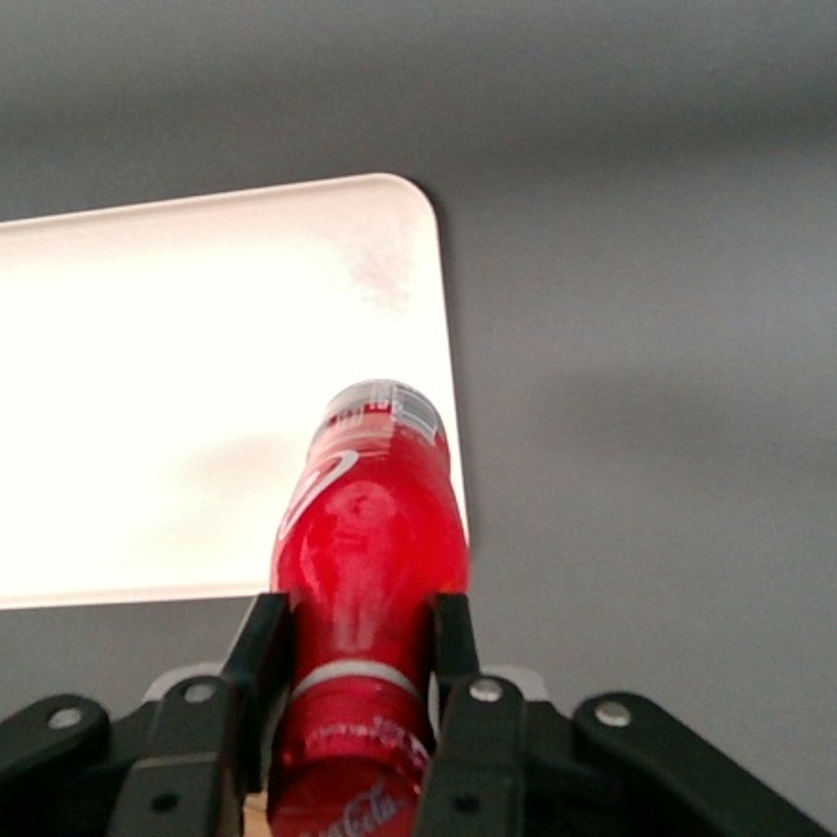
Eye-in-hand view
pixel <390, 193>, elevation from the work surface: 0.0 inches
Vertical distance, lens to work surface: 18.1 inches
